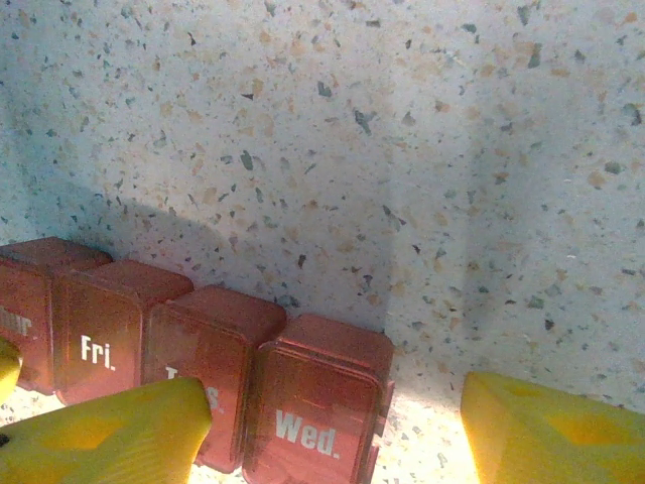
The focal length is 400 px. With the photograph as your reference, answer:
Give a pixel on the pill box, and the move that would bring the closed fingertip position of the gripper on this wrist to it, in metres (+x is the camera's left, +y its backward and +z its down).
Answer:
(203, 374), offset (0.029, 0.003, -0.005)

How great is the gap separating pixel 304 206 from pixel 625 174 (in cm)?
6.9

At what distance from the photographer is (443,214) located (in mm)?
90

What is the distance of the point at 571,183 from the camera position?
0.082 m

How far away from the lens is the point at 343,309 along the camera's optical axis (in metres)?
0.102

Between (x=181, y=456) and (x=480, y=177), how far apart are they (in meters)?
0.088

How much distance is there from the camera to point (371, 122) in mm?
92

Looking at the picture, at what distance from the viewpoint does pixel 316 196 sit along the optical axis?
0.323 feet

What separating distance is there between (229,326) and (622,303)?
0.085 m

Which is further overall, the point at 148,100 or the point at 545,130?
the point at 148,100

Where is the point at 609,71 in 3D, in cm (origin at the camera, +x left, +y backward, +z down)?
(-5.6, -7.7, -3.4)

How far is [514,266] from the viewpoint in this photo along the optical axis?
88mm

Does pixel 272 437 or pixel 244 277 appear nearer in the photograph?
pixel 272 437

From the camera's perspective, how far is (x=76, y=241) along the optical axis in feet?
0.409

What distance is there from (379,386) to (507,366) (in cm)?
3.4

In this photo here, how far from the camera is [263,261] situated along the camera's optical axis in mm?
106

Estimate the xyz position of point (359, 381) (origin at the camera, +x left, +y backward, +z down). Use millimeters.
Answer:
(-7, -79, 27)
